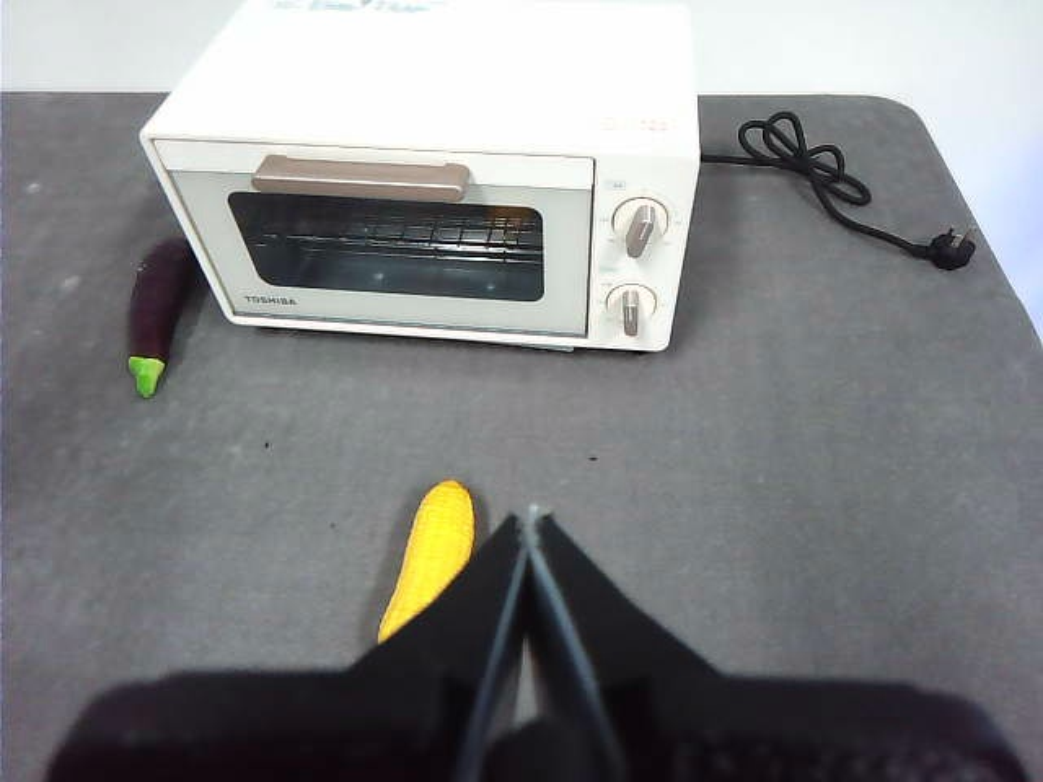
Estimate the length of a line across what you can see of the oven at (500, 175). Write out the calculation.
Physical span ~ 35.8 cm
Endpoints: (149, 161), (696, 183)
Span in the image = sqrt((696 - 149)**2 + (183 - 161)**2) = 547 px
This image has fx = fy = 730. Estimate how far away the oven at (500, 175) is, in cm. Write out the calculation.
Depth = focal length * physical span / span in the image = 730 * 35.8 / 547 = 47.8 cm
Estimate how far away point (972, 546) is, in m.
0.500
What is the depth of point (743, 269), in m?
0.686
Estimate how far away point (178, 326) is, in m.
0.638
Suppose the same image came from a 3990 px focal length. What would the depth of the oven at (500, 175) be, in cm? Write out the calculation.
Depth = focal length * physical span / span in the image = 3990 * 35.8 / 547 = 261.1 cm
